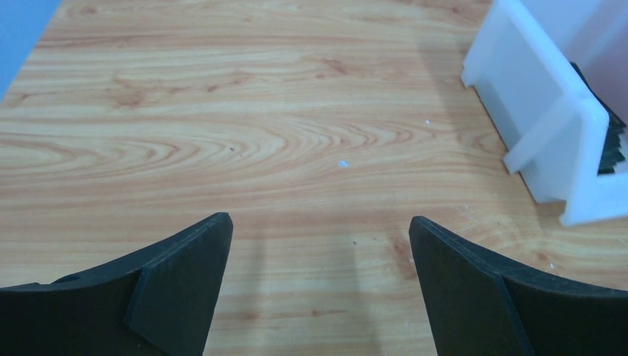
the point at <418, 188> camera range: 232 millimeters.
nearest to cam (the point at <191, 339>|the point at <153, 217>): The point at <191, 339>.
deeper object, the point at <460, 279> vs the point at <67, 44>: The point at <67, 44>.
